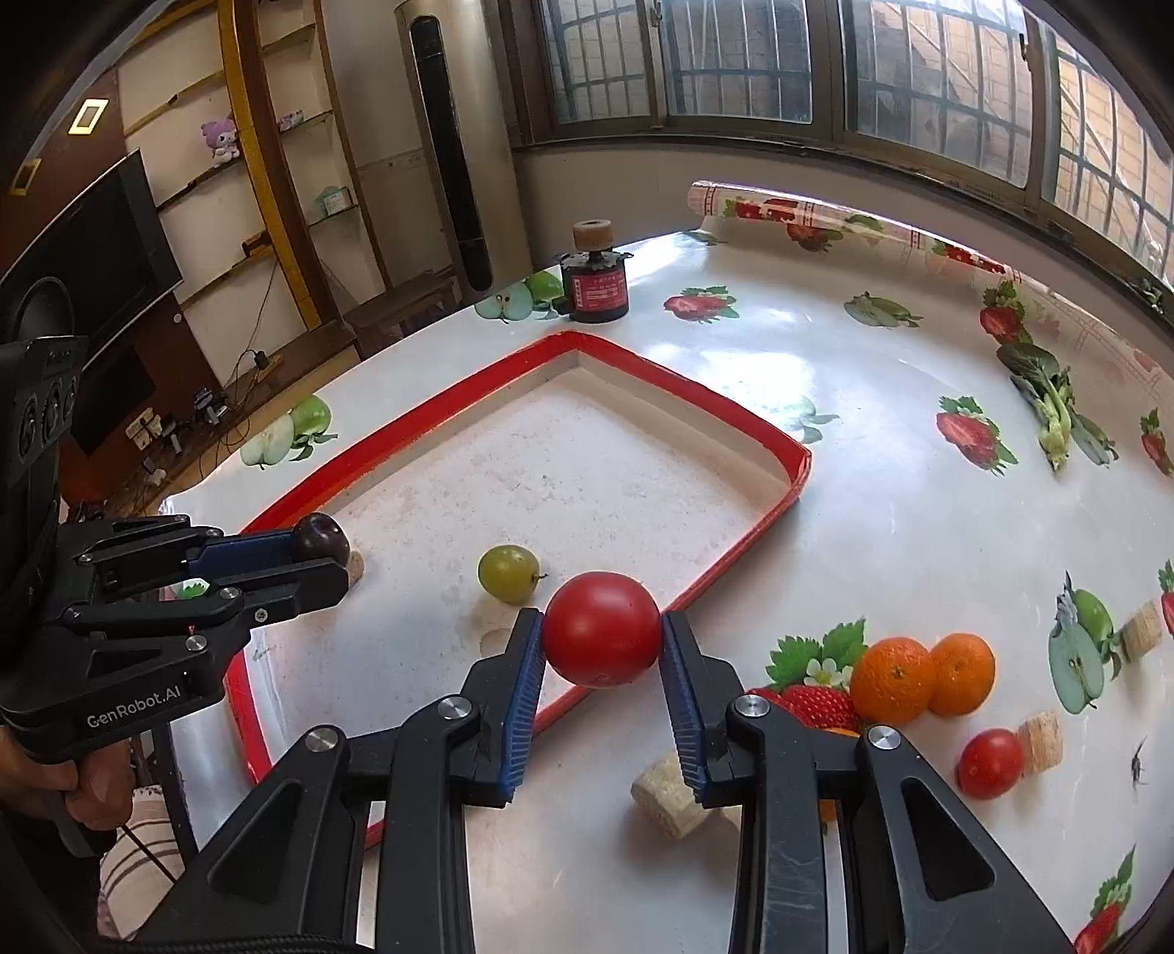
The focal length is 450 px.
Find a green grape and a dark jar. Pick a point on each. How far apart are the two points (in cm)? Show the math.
Green grape: pixel (508, 574), depth: about 19.0 cm
Dark jar: pixel (599, 283), depth: about 35.5 cm
Gap in the image plane: about 22.4 cm
Depth gap = 35.5 - 19.0 = 16.5 cm
Straight-line distance = sqrt(gap in the image plane^2 + depth gap^2) = sqrt(22.4^2 + 16.5^2) = 27.8 cm
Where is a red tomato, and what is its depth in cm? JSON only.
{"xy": [602, 628], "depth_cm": 10.3}
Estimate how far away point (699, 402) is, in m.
0.254
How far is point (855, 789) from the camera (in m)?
0.062
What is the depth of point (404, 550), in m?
0.230
